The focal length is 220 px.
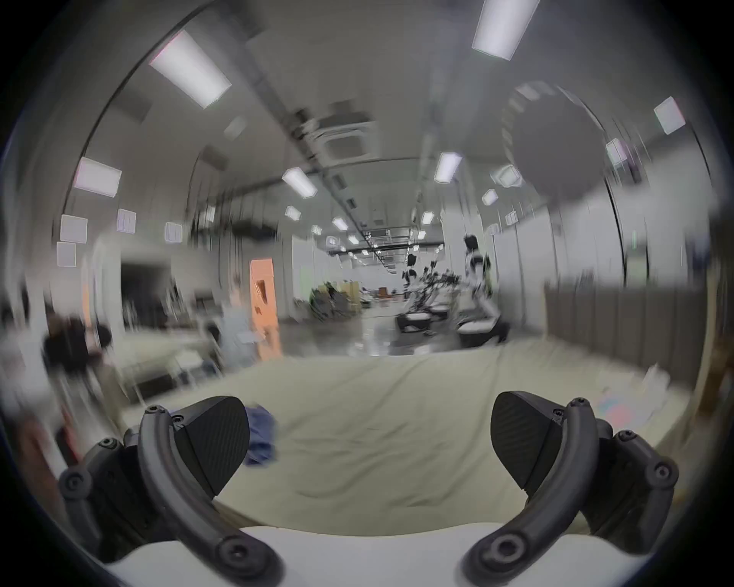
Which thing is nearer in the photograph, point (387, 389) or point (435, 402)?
point (435, 402)

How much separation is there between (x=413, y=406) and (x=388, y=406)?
10.3 cm

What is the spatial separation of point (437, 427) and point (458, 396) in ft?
0.627

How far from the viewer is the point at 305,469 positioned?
42.7 centimetres

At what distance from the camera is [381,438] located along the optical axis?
53.7 cm

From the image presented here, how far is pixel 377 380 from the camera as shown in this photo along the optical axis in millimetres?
1045

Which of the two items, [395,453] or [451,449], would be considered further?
[395,453]

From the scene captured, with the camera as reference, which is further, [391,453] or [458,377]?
[458,377]

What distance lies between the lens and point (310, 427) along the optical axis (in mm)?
660

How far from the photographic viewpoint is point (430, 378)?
0.913 meters

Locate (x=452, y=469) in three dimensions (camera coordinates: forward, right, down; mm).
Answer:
(345, 184, 378)

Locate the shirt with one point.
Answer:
(260, 436)

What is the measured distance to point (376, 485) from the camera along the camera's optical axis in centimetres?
34.7

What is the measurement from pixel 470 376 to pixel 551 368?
1.135ft

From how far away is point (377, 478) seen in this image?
0.372m

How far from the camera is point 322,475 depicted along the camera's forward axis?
402 millimetres

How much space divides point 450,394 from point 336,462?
47.3cm

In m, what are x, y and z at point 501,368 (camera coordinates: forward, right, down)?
(0.783, 0.576, 0.319)
